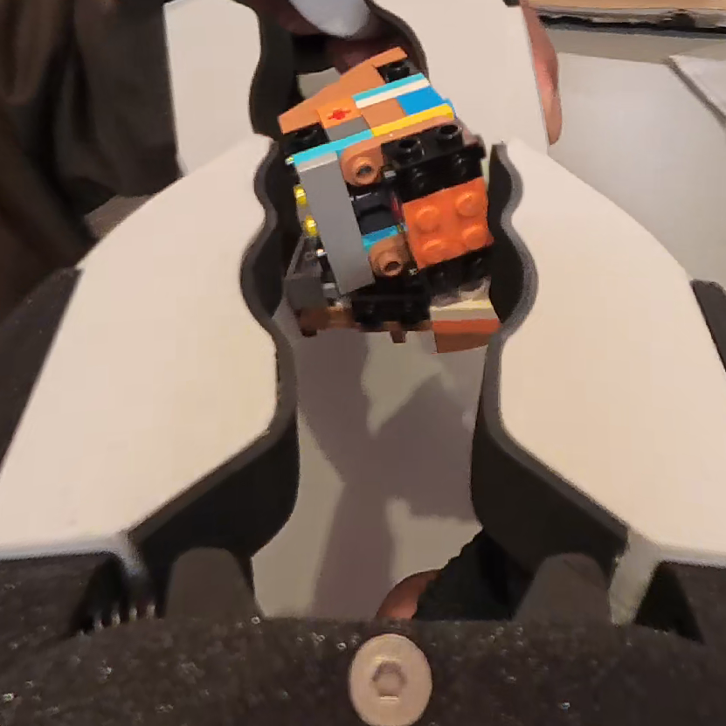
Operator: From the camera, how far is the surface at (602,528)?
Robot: 6.9 centimeters
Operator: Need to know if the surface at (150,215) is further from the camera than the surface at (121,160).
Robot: no
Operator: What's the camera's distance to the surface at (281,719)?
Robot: 5.6 centimeters
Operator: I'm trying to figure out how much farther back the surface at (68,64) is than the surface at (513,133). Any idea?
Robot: 23.1 centimeters
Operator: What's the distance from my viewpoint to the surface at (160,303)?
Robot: 8.9 centimeters
